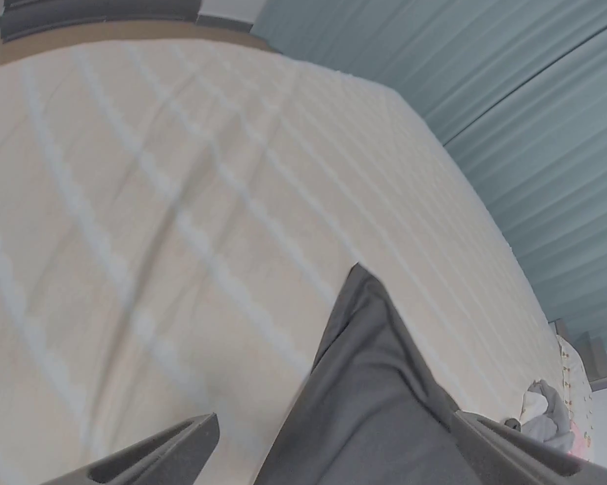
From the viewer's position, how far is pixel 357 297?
0.261 metres

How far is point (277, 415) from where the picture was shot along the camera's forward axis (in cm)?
16.9

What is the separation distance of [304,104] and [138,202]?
14.46 inches

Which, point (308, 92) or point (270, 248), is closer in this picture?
point (270, 248)

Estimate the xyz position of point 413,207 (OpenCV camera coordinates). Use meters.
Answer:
(0.213, -0.074, 0.479)

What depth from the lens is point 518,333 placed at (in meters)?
0.530

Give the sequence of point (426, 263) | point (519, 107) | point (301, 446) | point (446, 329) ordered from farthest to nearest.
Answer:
point (519, 107), point (426, 263), point (446, 329), point (301, 446)

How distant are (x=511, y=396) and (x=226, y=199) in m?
0.631

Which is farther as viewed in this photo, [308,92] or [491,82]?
[491,82]

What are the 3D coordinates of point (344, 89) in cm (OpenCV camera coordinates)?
(10.2, -42.3, 65.7)

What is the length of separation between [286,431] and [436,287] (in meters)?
0.333

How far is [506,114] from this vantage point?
0.998 meters

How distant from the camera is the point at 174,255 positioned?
0.198 m

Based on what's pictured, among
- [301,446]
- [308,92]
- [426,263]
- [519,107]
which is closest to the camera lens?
[301,446]

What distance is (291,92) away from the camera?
1.516 ft

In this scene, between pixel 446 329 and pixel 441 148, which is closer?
pixel 446 329

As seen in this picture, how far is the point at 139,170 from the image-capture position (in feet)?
0.722

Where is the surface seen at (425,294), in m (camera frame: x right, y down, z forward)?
(0.185, 0.075, 0.353)

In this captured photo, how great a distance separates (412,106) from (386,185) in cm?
115.3

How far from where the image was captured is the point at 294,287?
24.1cm

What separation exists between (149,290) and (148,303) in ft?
0.033

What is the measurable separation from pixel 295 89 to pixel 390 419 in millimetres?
568

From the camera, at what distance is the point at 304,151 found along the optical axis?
0.373 meters
